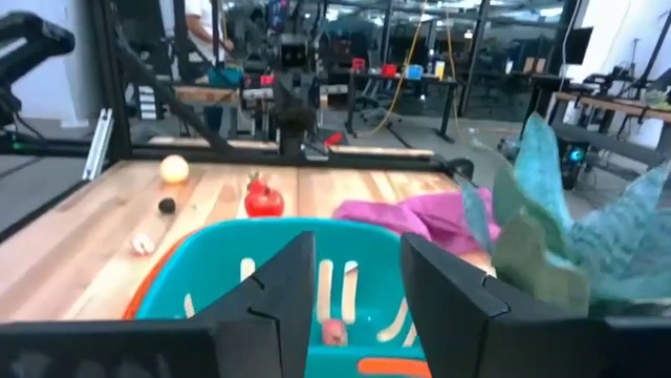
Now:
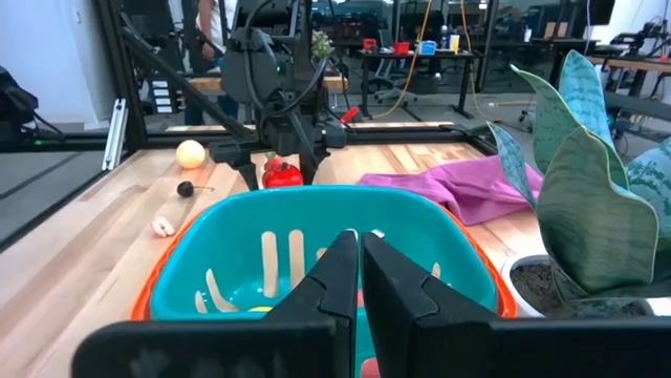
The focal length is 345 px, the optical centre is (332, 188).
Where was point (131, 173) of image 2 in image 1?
[112, 185]
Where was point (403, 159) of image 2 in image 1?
[382, 186]
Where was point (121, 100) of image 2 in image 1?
[107, 110]
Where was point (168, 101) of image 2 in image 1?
[153, 107]
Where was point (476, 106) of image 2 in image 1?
[457, 130]
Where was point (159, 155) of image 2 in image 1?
[142, 168]
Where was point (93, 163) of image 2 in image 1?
[73, 171]
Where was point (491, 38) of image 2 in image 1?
[474, 67]
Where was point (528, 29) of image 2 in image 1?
[510, 61]
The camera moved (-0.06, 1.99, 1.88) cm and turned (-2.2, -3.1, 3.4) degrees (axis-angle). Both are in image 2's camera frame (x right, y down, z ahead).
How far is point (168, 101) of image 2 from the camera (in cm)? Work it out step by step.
In image 1: (153, 107)
Lens distortion: small
Corrected for the turn = (153, 107) rotated by (2.2, 3.1, -3.4) degrees = (170, 105)
Parallax in y = 105 - 101 = 4 px, too small to triangulate
Depth ~ 177.3 cm
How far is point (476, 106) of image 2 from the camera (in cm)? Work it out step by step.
In image 1: (457, 130)
Lens distortion: small
Corrected for the turn = (457, 130) rotated by (2.2, 3.1, -3.4) degrees = (475, 107)
Parallax in x = 475 - 476 = -1 px, too small to triangulate
Depth ~ 450.3 cm
